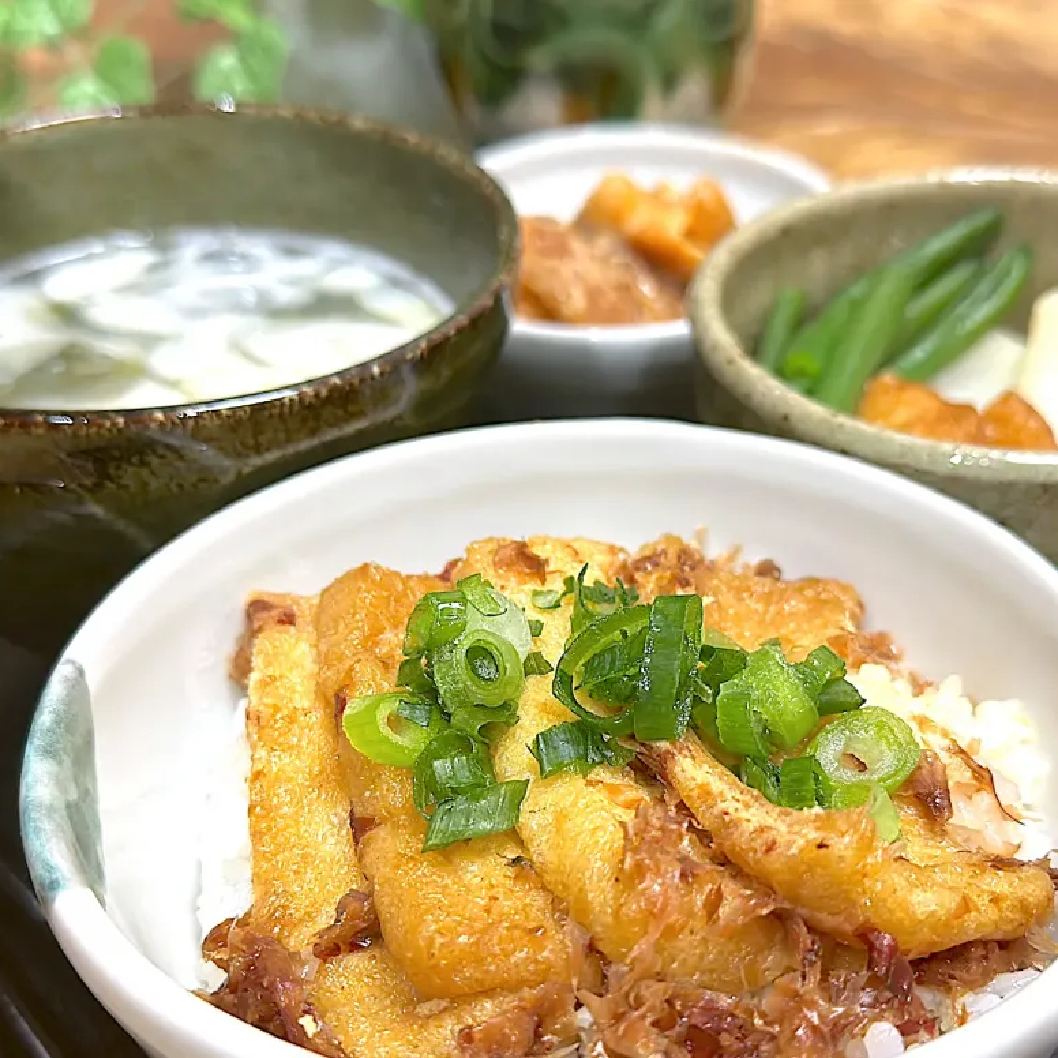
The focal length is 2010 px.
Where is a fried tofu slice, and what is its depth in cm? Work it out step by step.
Position in the image: (608, 811)
Endpoints: (481, 541), (698, 983)
Size in the image = √((698 − 481)² + (983 − 541)²) = 492 px
Real size ≈ 5.5 cm
Depth = focal length × real size / size in the image = 2010 × 5.5 / 492 = 22.5 cm
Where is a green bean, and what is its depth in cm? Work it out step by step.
Position in the image: (867, 338)
Endpoints: (830, 408), (904, 265)
Size in the image = √((904 − 830)² + (408 − 265)²) = 161 px
Real size ≈ 2.8 cm
Depth = focal length × real size / size in the image = 2010 × 2.8 / 161 = 35.0 cm
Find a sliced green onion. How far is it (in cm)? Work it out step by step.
Position in the image: (668, 668)
Endpoints: (656, 739), (681, 596)
Size in the image = √((681 − 656)² + (739 − 596)²) = 145 px
Real size ≈ 1.7 cm
Depth = focal length × real size / size in the image = 2010 × 1.7 / 145 = 23.6 cm
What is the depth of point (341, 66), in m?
0.490
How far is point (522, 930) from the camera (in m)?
0.221
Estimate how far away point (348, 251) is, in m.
0.379
